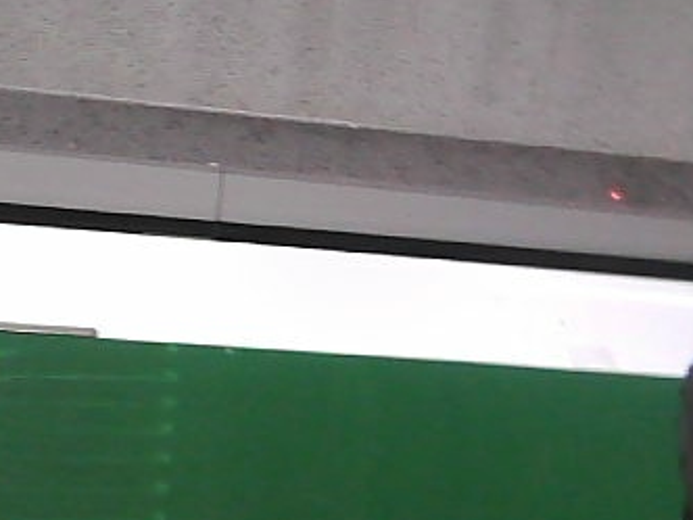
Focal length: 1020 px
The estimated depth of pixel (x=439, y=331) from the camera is 61.3 centimeters.
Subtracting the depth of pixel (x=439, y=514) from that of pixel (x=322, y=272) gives 22.3 centimeters.
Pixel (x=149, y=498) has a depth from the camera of 40.2 centimeters.
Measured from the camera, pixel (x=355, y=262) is 65.4 centimeters away.
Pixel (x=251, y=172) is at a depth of 62.3 centimeters.
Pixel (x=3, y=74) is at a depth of 58.8 centimeters.
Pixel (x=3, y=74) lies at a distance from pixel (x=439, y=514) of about 35.8 centimeters.
